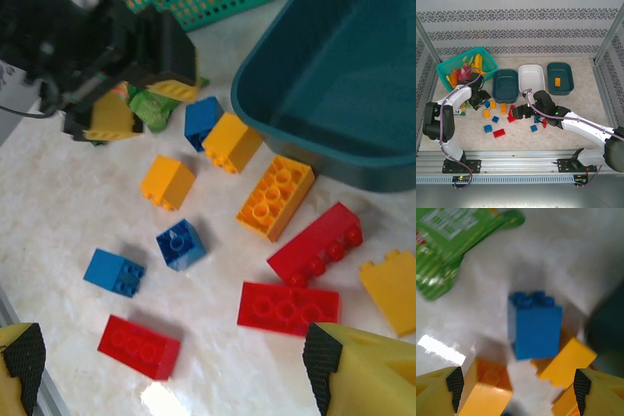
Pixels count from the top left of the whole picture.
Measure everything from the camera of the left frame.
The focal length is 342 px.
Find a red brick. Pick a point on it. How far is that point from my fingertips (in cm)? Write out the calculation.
Where the fingertips would meet: at (175, 340), depth ~ 9.3 cm
Red brick: at (140, 347), depth ~ 26.8 cm
Ahead = object depth - fingertip depth = 26.8 - 9.3 = 17.5 cm
Right of the fingertips ~ -2.7 cm
Down from the fingertips ~ 7.2 cm
Straight-line distance = sqrt(ahead**2 + right**2 + down**2) = sqrt(17.5**2 + (-2.7)**2 + 7.2**2) = 19.1 cm
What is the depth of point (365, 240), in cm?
23.9
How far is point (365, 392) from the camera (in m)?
0.066
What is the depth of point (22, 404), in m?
0.082
